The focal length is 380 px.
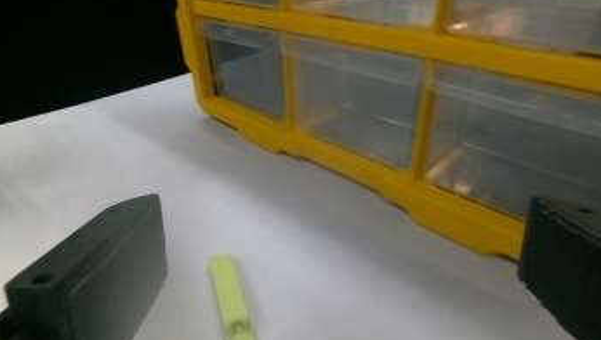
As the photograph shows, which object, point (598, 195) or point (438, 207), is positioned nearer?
point (598, 195)

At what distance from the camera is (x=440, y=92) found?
0.207 meters

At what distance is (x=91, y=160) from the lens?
34.4cm

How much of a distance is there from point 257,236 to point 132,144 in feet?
0.629

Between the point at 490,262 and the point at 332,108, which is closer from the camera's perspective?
the point at 490,262

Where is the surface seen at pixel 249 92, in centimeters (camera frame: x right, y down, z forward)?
(-4.8, -7.2, 35.9)

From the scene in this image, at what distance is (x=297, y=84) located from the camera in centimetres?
30.5

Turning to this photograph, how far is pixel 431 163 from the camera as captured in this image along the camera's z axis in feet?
0.806

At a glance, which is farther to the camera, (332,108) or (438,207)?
(332,108)

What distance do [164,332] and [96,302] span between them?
0.144 metres

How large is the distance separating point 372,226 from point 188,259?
0.121m

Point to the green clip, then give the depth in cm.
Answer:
(231,307), 18.9 cm

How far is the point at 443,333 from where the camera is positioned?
0.601 feet

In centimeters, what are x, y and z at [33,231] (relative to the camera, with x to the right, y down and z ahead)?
(-18.5, 4.3, 26.1)

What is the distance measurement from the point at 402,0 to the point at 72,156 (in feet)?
1.019

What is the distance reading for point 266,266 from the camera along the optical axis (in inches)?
8.92

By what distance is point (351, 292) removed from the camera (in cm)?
20.7

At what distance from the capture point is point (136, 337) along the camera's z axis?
188 mm
